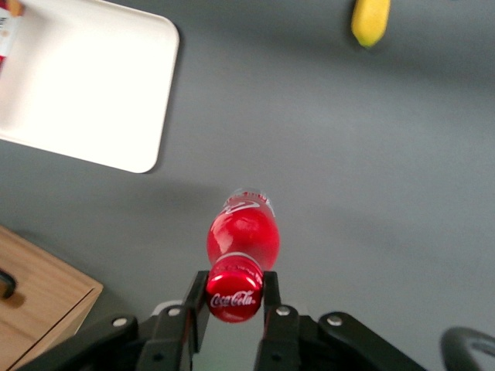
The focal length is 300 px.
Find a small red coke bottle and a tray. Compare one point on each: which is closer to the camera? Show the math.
Small red coke bottle: pixel (243, 241), depth ≈ 18.4 cm
Tray: pixel (88, 71), depth ≈ 50.5 cm
Depths: 18.4 < 50.5
Closer to the camera: small red coke bottle
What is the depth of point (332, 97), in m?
0.51
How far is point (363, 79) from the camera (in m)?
0.50
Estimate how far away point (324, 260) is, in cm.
56.5
